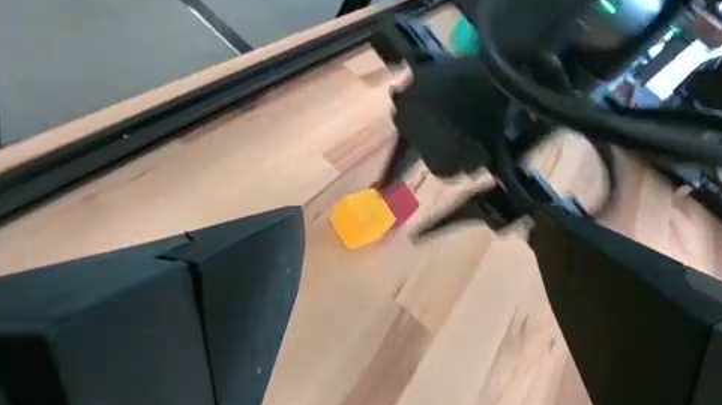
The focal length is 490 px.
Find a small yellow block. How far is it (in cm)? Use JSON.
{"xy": [362, 216], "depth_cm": 34.1}
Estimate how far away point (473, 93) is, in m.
0.227
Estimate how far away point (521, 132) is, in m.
0.220
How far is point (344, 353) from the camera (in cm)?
30.0
